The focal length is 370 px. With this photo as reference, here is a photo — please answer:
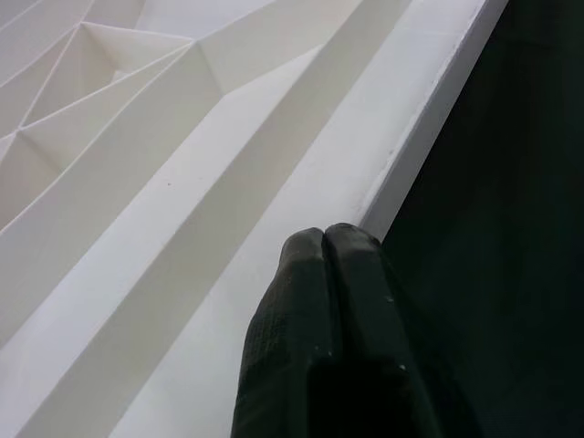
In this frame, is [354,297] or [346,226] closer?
[354,297]

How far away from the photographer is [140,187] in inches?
5.97

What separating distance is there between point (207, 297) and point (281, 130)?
0.062 metres

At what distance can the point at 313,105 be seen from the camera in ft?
0.437

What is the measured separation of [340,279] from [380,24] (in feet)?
0.427

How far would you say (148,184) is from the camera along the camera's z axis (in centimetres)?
15.2

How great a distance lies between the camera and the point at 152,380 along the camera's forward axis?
111 mm

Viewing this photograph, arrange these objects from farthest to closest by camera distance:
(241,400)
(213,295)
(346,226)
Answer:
(213,295) → (346,226) → (241,400)

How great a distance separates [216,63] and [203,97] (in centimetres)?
1.5

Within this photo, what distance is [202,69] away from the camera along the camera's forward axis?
15.3 centimetres

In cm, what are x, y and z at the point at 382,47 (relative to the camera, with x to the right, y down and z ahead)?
(3.5, -6.8, 14.6)

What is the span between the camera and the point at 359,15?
15.8 centimetres

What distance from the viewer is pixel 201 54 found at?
158mm

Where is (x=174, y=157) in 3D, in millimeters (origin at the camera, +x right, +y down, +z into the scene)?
(-48, -25, 148)

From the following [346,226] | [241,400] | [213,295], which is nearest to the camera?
[241,400]

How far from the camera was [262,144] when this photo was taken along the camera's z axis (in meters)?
0.128

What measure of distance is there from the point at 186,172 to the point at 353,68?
78mm

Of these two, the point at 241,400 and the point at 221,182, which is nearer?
the point at 241,400

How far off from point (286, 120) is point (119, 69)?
111 millimetres

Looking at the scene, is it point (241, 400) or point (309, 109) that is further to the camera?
point (309, 109)

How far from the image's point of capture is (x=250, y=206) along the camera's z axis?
0.132 metres

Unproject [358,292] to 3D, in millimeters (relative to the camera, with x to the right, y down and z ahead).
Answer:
(11, 12, 63)

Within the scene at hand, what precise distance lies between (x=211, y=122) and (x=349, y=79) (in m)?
0.058
